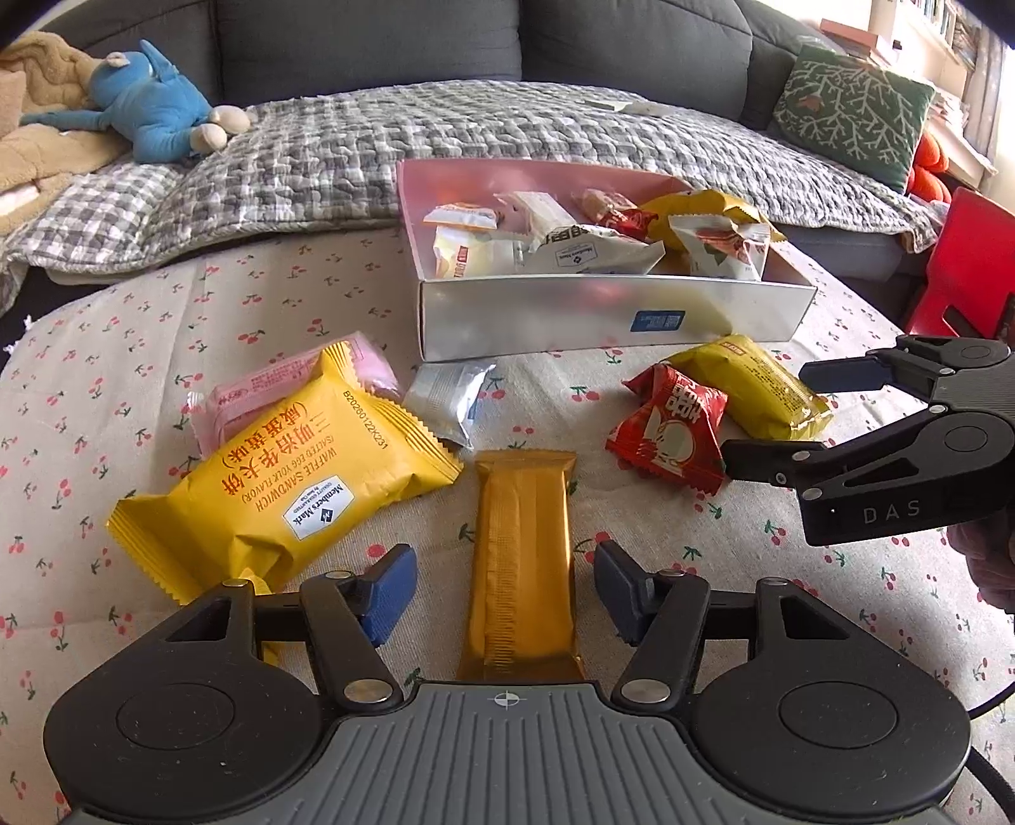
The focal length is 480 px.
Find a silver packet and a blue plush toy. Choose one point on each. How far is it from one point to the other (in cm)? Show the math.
Silver packet: pixel (442, 393), depth ~ 20.1 cm
Blue plush toy: pixel (170, 130), depth ~ 40.7 cm
Difference across the image ~ 57.6 cm
Depth difference = 40.7 - 20.1 = 20.6 cm
Straight-line distance = sqrt(difference across the image**2 + depth difference**2) = sqrt(57.6**2 + 20.6**2) = 61.2 cm
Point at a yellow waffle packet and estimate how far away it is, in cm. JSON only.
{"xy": [769, 402], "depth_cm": 19.9}
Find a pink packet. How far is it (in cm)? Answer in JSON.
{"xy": [220, 414], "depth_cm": 17.3}
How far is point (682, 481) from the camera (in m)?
0.18
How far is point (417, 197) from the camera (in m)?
0.34
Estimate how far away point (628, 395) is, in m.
0.22
